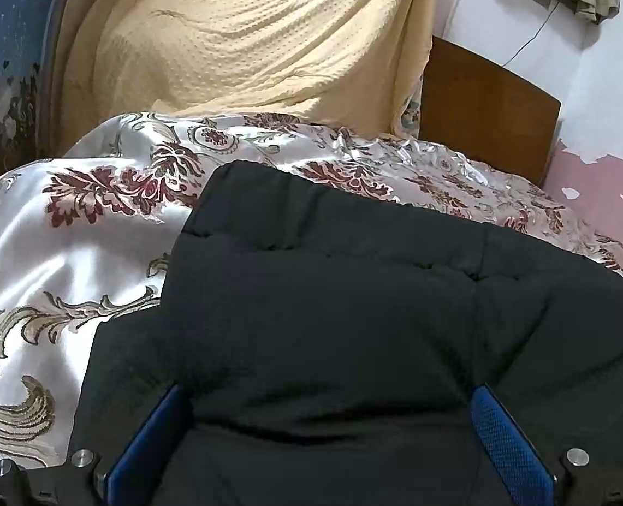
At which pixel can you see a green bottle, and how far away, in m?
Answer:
not visible
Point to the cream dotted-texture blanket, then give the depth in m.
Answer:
254,19, 0.79 metres
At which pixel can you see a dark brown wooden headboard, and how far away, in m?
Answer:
488,113, 1.23 metres
